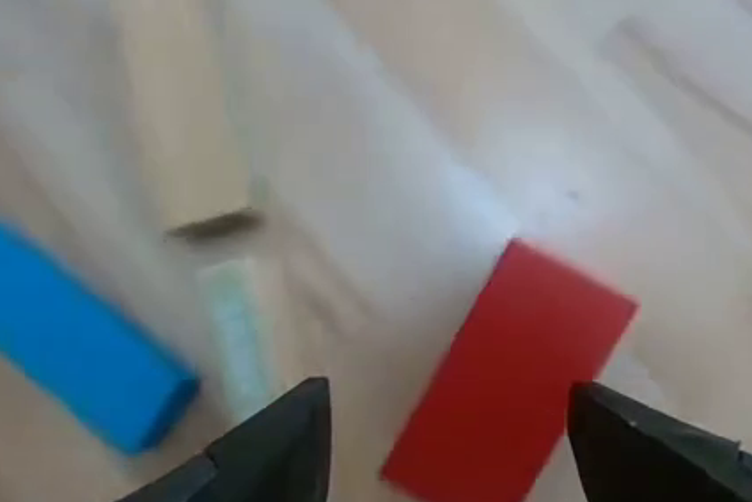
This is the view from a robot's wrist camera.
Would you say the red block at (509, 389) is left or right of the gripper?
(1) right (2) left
1
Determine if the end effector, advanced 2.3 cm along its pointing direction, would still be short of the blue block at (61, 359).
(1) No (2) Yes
2
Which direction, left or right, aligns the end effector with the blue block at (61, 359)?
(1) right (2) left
2
